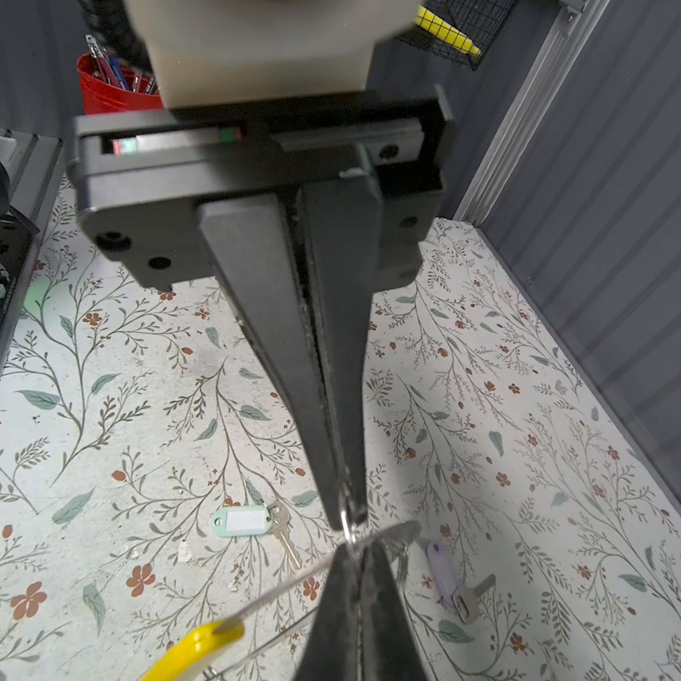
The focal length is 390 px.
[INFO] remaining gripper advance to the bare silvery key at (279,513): 17.9 cm
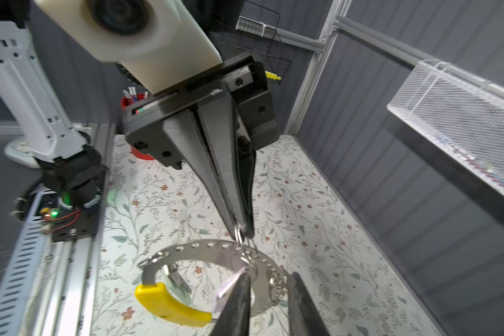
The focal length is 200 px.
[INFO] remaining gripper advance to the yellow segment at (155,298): 0.7 cm
